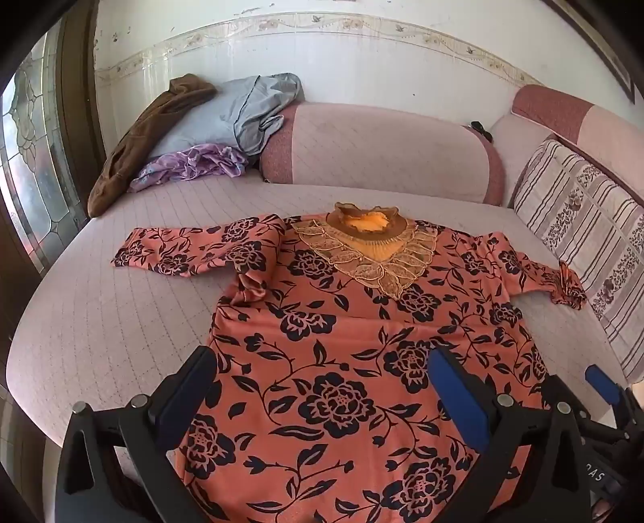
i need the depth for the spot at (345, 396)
Approximately 0.232 m.
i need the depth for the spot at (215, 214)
Approximately 0.500 m.
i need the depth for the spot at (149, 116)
Approximately 0.507 m.
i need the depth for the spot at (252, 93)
Approximately 0.612 m.
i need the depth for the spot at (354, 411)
Approximately 0.219 m.
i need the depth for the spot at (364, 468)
Approximately 0.172 m.
